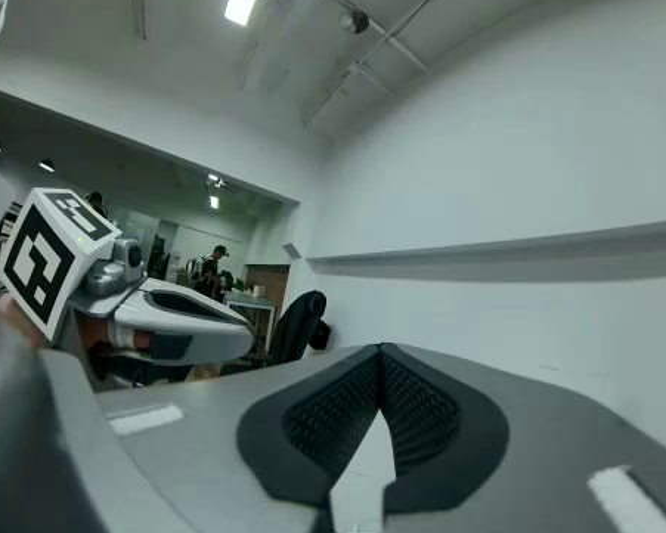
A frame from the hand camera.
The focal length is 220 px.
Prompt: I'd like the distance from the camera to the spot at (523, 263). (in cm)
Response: roughly 75.2 cm

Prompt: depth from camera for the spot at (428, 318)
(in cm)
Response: roughly 117.9 cm

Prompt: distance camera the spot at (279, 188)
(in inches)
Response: roughly 106.7 in

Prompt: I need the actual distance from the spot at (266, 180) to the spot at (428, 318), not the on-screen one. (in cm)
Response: roughly 240.4 cm

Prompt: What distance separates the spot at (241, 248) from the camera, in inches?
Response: roughly 235.3 in

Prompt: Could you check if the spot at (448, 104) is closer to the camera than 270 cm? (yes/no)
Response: yes

